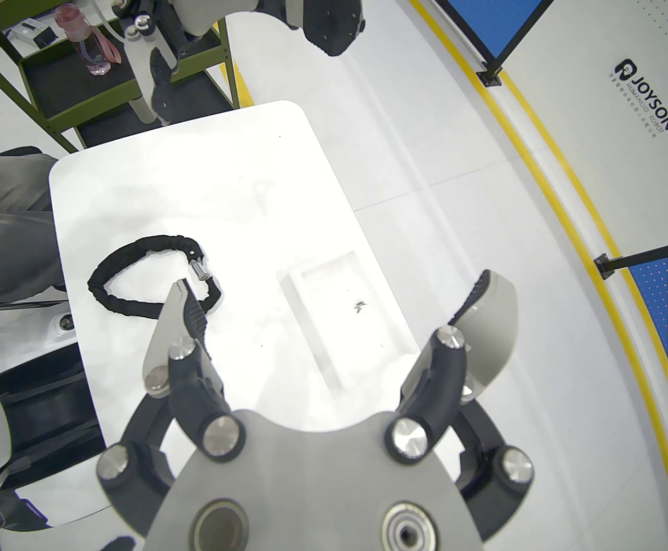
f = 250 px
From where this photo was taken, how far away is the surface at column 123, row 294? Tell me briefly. Estimated at 46.6 centimetres.
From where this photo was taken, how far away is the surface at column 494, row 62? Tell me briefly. Estimated at 152.4 centimetres.
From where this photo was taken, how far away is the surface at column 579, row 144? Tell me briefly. Estimated at 145.9 centimetres.
